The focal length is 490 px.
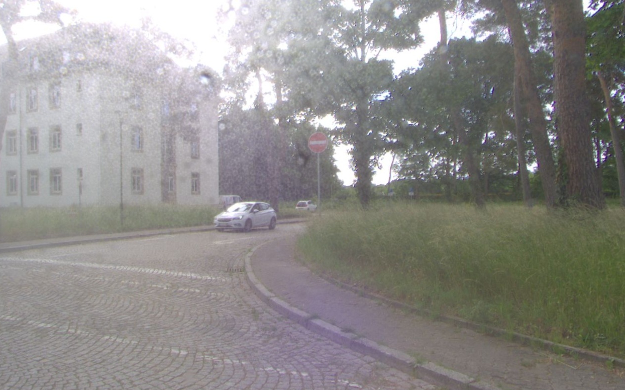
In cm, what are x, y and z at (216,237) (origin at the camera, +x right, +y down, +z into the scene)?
(-405, 170, 2014)

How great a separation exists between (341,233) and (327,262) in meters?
0.73

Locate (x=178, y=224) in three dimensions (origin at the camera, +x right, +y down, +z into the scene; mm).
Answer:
(-7220, 1547, 25652)

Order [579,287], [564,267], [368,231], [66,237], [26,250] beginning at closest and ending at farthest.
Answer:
1. [579,287]
2. [564,267]
3. [368,231]
4. [26,250]
5. [66,237]

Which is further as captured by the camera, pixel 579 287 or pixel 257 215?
pixel 257 215

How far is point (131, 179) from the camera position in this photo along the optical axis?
40244 millimetres

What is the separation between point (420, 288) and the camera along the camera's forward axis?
698 cm

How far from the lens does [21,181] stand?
41186mm

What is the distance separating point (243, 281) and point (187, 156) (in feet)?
130

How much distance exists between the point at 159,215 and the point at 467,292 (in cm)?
2164

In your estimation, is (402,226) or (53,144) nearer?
(402,226)

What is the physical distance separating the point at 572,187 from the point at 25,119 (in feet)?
144

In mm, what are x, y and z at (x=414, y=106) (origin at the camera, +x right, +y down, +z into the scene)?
(3474, -2950, 17386)

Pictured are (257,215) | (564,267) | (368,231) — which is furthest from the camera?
(257,215)

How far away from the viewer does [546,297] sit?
5.72 meters

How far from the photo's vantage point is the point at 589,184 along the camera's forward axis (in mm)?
10108

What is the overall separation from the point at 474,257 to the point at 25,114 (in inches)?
1762

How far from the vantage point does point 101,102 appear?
37.4 metres

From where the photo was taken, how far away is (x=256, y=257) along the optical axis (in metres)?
12.9

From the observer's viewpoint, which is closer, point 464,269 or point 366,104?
point 464,269

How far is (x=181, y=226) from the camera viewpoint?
2584 cm

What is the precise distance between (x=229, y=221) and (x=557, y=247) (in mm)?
18831

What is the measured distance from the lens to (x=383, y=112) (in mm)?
19572
